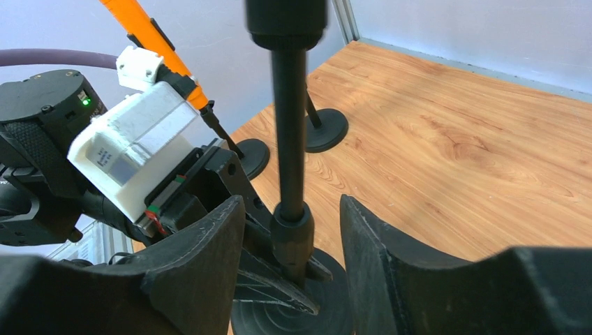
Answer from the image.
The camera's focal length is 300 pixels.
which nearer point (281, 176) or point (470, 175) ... Point (281, 176).
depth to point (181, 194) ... 17cm.
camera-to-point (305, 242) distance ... 15cm.
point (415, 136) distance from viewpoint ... 50cm.
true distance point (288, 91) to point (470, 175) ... 41cm.
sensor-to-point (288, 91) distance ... 10cm.
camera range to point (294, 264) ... 17cm.
